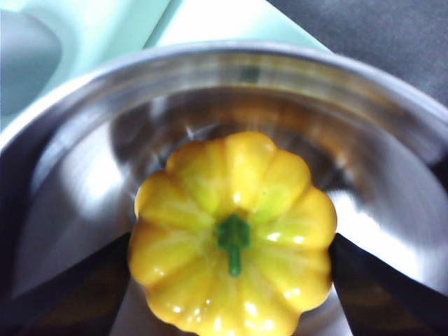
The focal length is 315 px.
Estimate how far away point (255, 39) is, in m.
0.146
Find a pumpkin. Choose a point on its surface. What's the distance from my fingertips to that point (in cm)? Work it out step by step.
Where the fingertips would meet: pixel (232, 242), depth ≈ 12.3 cm
Pumpkin: pixel (235, 231), depth ≈ 10.4 cm
Ahead = object depth − fingertip depth = 10.4 − 12.3 = -1.9 cm
Right of the fingertips ≈ 0.1 cm
Down from the fingertips ≈ -0.8 cm
Total distance = √(ahead² + right² + down²) = √((-1.9)² + 0.1² + (-0.8)²) = 2.1 cm
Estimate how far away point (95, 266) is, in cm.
9.6
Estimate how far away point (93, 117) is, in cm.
12.4
